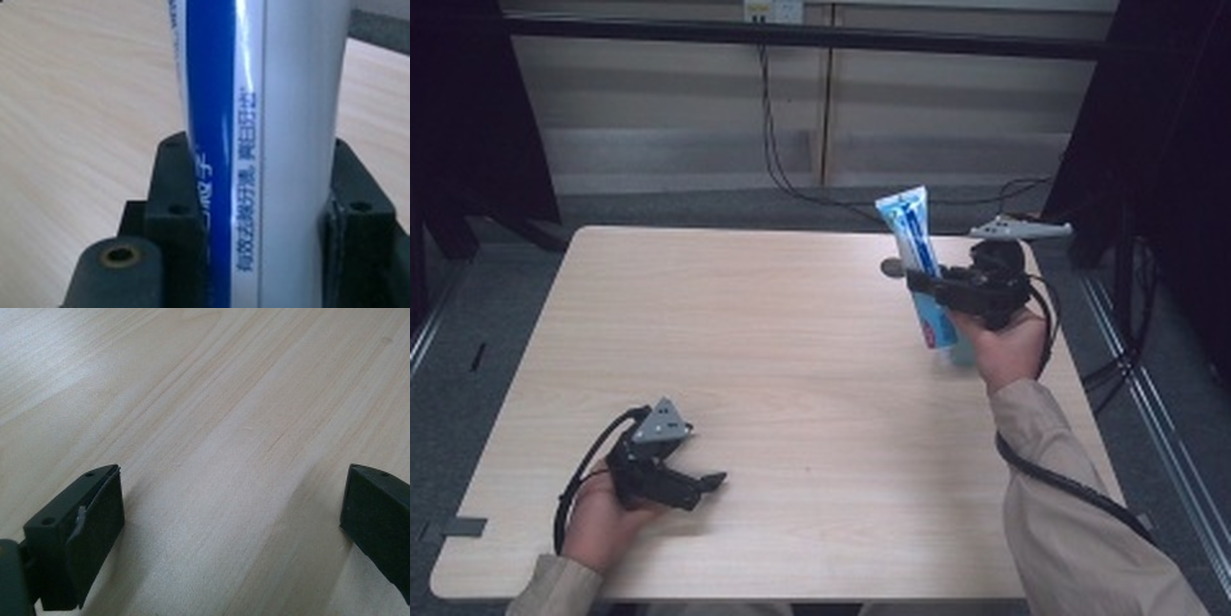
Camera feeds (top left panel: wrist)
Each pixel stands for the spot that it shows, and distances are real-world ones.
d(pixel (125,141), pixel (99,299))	0.344 m
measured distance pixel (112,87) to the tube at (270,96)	0.389 m
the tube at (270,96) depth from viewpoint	0.077 m
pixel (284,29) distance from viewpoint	0.076 m
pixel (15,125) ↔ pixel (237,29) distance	0.397 m
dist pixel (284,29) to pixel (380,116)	0.323 m
